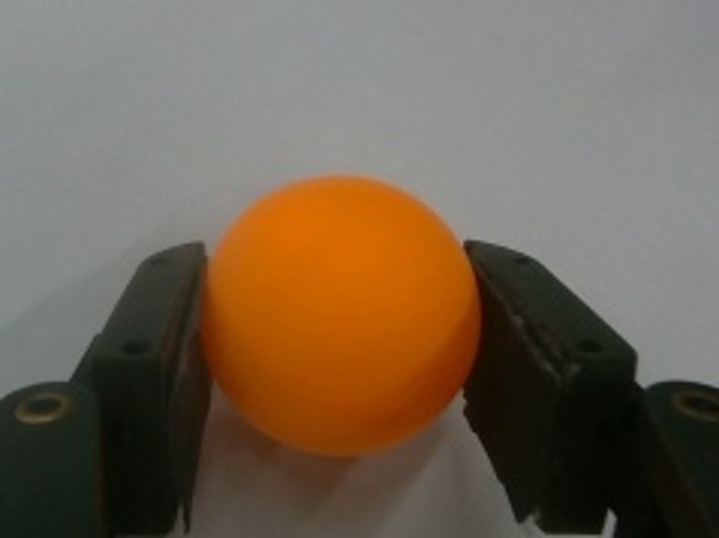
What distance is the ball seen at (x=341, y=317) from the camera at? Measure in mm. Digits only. 76
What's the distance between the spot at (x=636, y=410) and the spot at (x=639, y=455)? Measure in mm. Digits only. 5
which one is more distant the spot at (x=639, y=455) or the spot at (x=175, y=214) spot at (x=175, y=214)
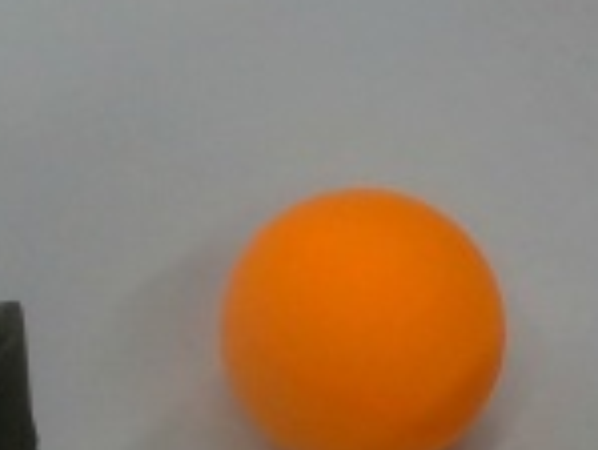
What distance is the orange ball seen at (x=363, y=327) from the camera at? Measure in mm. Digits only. 108
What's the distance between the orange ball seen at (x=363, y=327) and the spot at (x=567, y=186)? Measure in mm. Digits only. 84
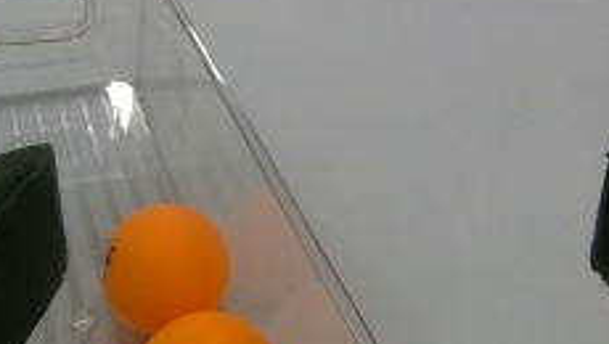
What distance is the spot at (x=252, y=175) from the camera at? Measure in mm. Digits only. 163
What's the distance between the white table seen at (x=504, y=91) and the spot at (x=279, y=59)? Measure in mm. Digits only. 135
